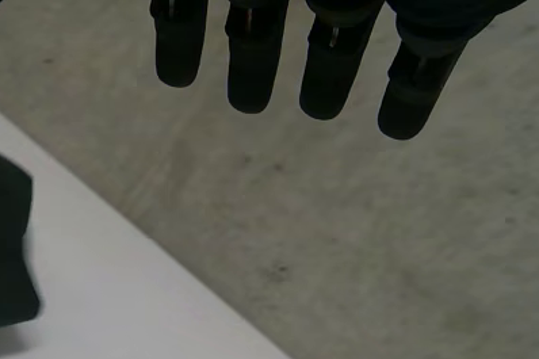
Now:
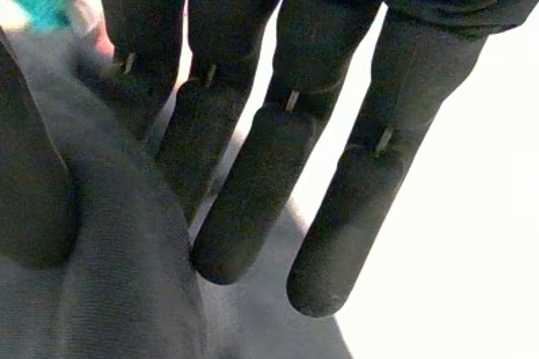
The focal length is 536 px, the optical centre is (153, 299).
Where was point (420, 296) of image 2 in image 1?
[120, 151]
